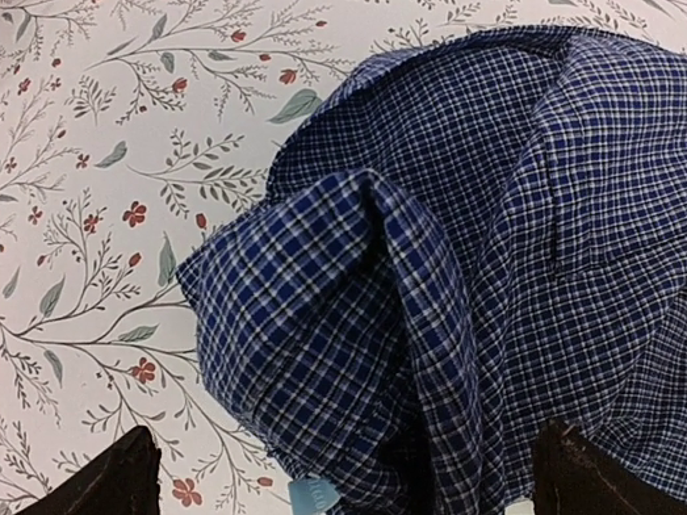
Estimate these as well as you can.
Would the cloth seen at (499, 239) have to move left to line up with the gripper? True or false? -> True
Direction check: does moving the cloth seen at (499, 239) to the small pale blue tag mean going left or right in the image? -> Left
On screen, must the small pale blue tag move down or up to reach the cloth seen at (499, 239)? -> Up
